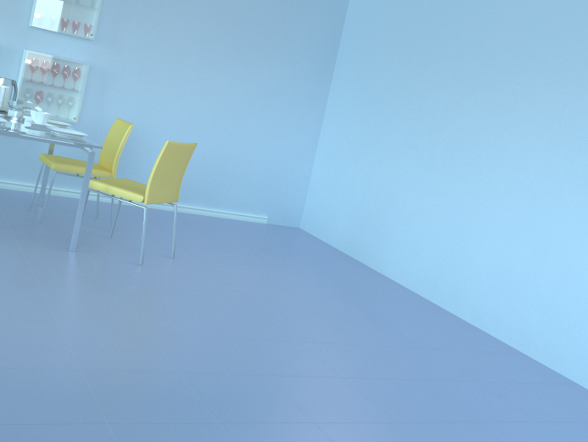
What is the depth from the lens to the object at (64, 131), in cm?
435.3
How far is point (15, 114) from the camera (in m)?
4.57
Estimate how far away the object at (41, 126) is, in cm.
449.1
